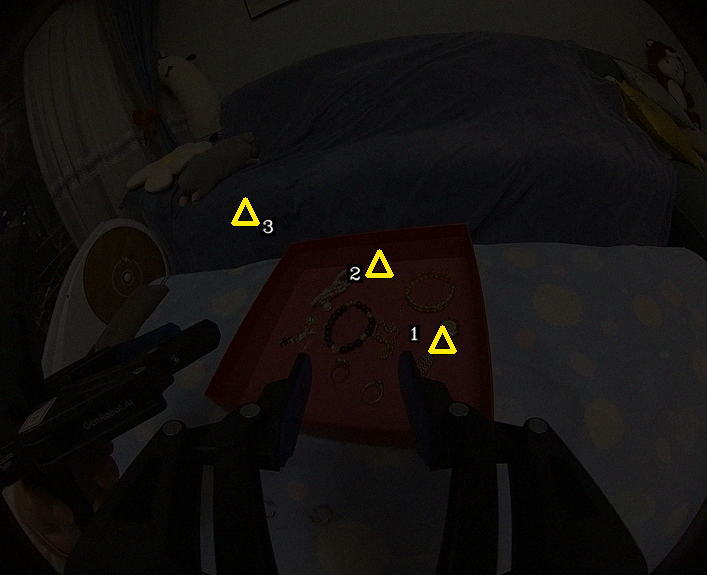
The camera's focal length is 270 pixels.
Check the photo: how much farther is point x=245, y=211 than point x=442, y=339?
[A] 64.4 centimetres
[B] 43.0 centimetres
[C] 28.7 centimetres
A
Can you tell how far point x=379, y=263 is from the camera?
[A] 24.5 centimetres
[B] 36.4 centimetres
B
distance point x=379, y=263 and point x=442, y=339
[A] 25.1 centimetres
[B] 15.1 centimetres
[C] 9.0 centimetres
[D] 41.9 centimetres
B
